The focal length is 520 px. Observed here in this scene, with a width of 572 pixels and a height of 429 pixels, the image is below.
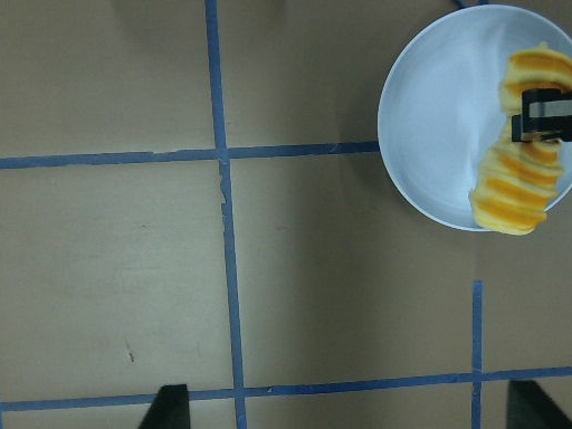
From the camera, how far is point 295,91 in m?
0.47

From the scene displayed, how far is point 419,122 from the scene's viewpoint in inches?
18.84

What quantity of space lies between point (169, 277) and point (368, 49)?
0.935 feet

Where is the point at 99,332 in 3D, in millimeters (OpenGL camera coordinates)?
(-181, -115, -514)

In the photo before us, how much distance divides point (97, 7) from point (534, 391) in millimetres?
461

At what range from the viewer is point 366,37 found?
467 mm

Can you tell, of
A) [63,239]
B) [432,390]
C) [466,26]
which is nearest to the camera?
[466,26]

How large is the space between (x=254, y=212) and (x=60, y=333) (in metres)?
0.22

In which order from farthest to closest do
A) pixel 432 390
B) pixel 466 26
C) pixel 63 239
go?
pixel 432 390, pixel 63 239, pixel 466 26

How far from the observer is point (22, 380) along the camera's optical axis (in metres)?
0.52

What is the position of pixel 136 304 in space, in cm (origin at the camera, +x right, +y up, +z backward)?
(-14.4, -8.7, -50.9)

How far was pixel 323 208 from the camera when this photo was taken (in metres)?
0.49

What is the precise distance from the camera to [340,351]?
52.0cm

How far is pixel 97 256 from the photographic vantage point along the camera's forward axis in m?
0.50

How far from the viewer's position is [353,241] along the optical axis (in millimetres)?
501

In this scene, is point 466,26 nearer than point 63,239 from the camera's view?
Yes

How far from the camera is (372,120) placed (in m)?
0.48

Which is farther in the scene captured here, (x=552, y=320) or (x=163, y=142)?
(x=552, y=320)

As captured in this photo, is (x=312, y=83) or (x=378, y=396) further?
(x=378, y=396)

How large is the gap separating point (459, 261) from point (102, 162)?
1.163ft

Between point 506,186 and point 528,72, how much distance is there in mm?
79

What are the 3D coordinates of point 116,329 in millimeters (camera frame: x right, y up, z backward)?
(-165, -112, -513)

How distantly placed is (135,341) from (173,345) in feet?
0.12
